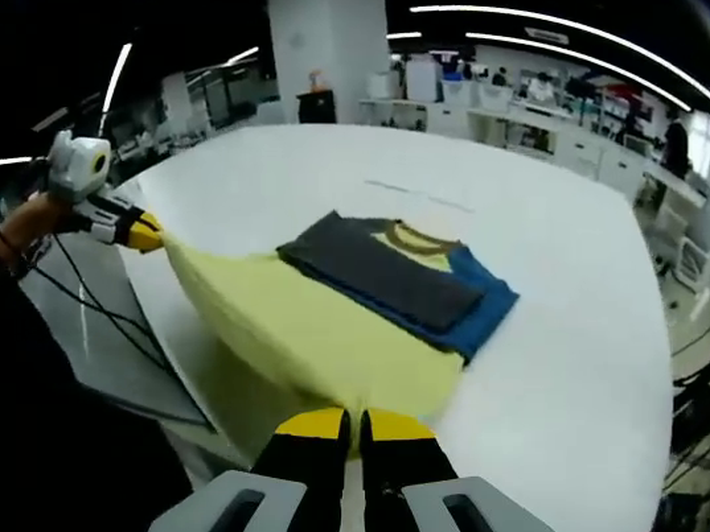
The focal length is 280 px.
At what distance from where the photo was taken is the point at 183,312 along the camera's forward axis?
37.0 centimetres

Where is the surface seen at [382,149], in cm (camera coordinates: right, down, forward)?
(9.5, -39.7, 89.5)

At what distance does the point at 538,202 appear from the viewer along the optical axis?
563mm

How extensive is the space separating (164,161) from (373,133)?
1.332m

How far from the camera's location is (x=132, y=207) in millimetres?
262

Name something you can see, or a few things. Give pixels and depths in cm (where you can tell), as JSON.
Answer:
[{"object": "table", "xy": [571, 283], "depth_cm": 35.2}, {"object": "T-shirt", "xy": [307, 322]}]

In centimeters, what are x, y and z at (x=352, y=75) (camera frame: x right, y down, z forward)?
(-1.7, -210.3, 257.5)

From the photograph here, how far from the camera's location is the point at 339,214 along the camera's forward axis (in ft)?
1.762

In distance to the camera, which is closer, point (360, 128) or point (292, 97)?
point (360, 128)

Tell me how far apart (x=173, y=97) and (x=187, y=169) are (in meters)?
4.640

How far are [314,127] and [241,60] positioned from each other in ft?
16.300

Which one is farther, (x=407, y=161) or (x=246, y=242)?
(x=407, y=161)

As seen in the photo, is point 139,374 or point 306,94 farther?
point 306,94

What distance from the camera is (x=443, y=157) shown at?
80.7 centimetres

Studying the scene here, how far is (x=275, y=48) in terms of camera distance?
256.4cm

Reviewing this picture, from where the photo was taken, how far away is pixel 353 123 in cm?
285.2

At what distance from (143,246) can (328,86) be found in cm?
295.2

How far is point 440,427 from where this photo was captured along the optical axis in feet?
0.733
